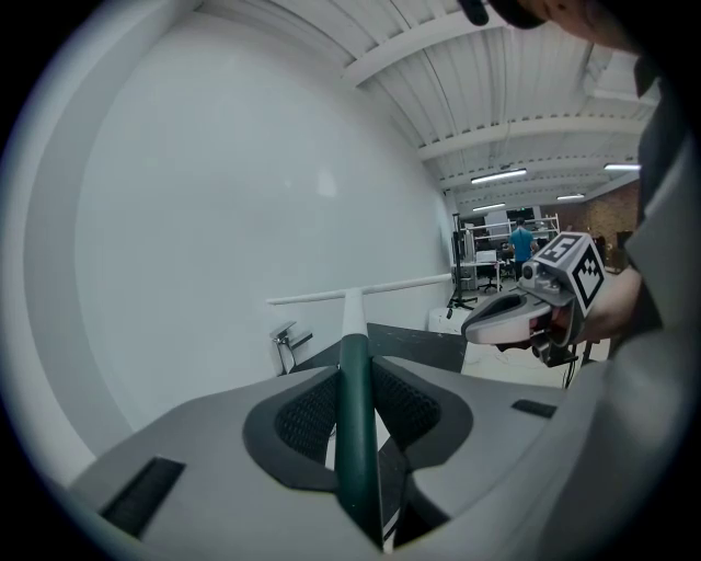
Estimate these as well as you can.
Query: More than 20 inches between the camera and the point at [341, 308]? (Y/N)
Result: Y.
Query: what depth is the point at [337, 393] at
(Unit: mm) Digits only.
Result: 96
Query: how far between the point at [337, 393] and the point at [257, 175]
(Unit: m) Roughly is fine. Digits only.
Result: 0.69
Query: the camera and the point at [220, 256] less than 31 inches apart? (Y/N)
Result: Y.
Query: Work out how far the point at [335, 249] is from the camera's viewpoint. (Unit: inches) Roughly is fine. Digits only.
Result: 31
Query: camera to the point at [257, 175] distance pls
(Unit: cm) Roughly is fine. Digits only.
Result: 50
